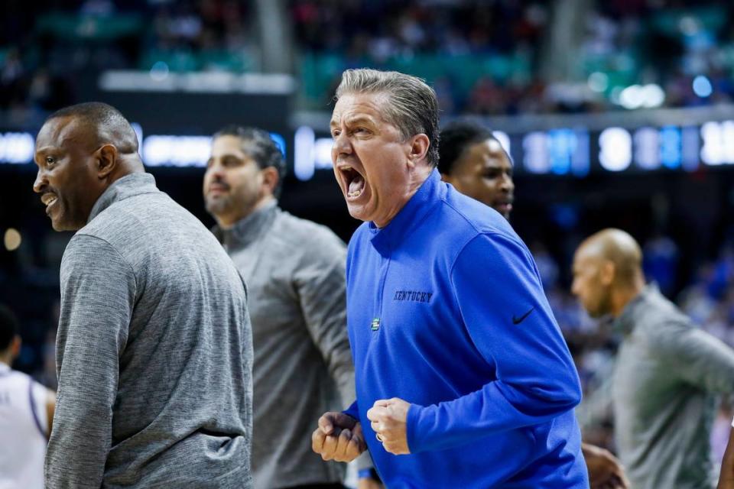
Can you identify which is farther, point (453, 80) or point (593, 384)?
point (453, 80)

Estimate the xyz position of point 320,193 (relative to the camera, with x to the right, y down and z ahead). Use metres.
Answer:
(-0.81, -0.90, 17.41)

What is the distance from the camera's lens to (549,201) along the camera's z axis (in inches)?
691

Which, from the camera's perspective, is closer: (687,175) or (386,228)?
(386,228)

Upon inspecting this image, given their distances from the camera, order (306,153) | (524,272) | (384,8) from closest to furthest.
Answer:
1. (524,272)
2. (306,153)
3. (384,8)

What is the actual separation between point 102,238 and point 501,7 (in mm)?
16154

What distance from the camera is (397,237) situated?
94.2 inches

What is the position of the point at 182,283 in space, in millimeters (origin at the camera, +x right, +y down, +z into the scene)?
(-434, 91, 2324)

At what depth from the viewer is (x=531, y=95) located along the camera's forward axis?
15.0 metres

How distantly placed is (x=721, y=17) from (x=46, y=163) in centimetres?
1643

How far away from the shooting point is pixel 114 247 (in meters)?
2.25

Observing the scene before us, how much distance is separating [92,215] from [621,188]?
1627 centimetres

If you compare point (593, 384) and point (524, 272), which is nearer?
point (524, 272)

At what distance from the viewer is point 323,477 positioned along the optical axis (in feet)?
11.7

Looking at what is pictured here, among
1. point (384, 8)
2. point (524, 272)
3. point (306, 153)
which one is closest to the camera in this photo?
point (524, 272)

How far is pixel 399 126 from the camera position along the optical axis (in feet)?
7.64

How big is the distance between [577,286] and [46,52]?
461 inches

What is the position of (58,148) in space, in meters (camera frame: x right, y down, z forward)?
(-0.77, -0.24, 2.48)

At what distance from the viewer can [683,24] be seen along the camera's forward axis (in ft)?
56.6

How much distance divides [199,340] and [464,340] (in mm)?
634

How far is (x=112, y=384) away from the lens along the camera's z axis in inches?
85.8

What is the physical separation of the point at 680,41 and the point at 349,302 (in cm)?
1633

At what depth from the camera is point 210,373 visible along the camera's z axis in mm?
2377
